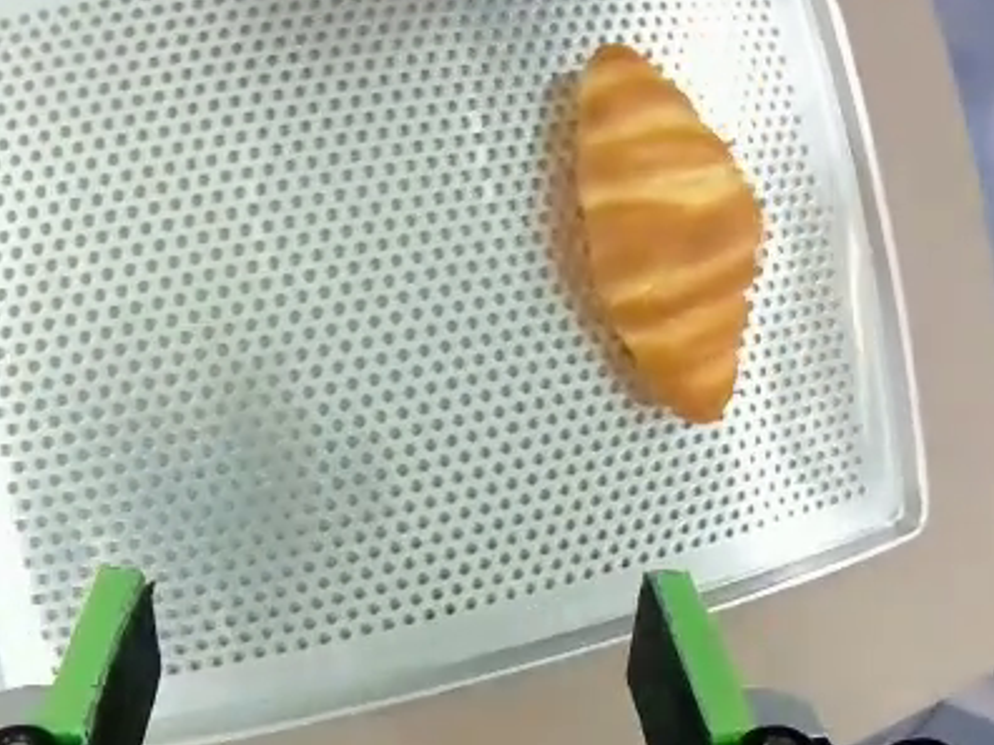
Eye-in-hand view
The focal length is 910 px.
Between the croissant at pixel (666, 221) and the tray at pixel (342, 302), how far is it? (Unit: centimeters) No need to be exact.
12
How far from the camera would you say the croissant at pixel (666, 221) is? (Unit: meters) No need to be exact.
0.30
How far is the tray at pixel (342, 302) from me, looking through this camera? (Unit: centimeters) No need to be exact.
33
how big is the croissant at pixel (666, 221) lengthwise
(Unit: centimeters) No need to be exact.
14
